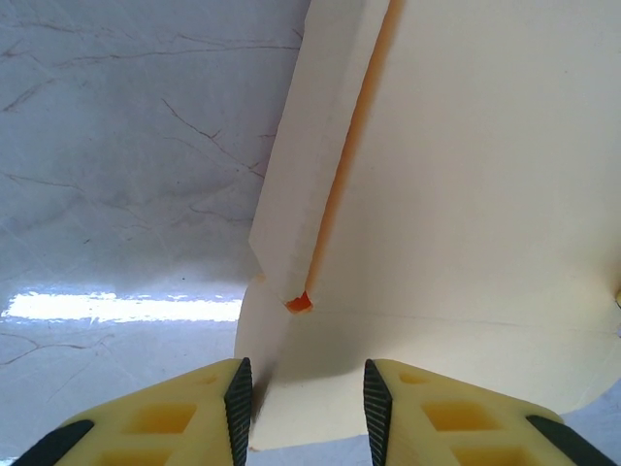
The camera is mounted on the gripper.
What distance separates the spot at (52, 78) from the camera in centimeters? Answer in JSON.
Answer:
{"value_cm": 9.2}
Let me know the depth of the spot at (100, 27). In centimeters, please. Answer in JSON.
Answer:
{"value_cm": 9.3}
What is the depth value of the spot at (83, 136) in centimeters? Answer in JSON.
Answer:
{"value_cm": 9.9}
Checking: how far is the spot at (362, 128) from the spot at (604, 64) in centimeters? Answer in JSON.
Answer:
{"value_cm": 7.0}
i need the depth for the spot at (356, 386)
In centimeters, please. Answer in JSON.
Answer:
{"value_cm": 10.2}
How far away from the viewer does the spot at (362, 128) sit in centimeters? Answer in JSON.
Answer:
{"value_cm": 7.7}
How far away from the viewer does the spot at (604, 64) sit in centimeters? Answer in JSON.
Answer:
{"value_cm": 9.6}
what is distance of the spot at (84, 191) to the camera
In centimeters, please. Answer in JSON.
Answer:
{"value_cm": 10.3}
